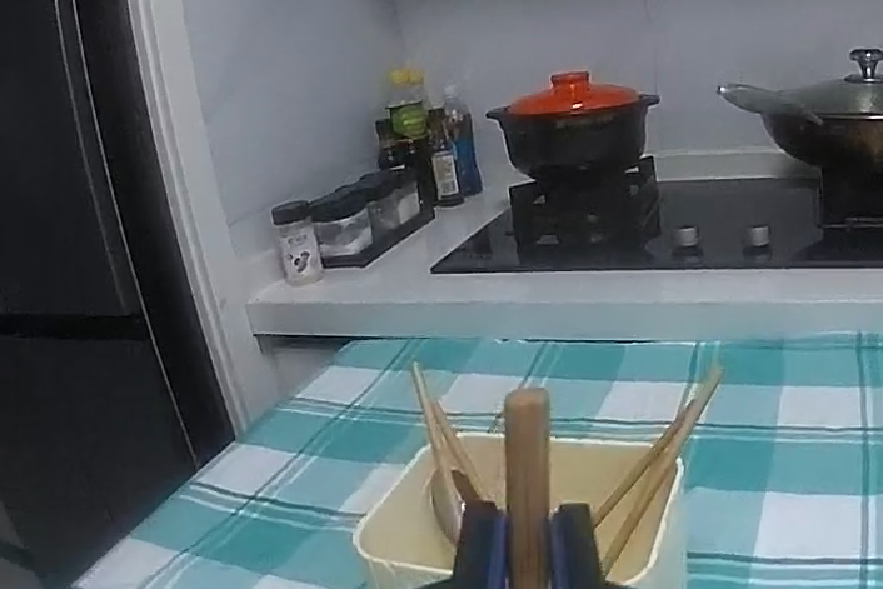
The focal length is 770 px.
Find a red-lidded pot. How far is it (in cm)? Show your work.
Pixel: (580, 129)
Edges: (512, 163), (643, 93)
Size in the image = sqrt((643 - 512)^2 + (163 - 93)^2) = 149 px
True size ≈ 21.1 cm
Depth = focal length * true size / size in the image = 770 * 21.1 / 149 = 109.0 cm
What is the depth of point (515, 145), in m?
1.074
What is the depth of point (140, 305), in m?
1.017
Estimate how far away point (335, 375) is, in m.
0.875
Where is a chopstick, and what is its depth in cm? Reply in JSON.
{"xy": [524, 412], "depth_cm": 11.8}
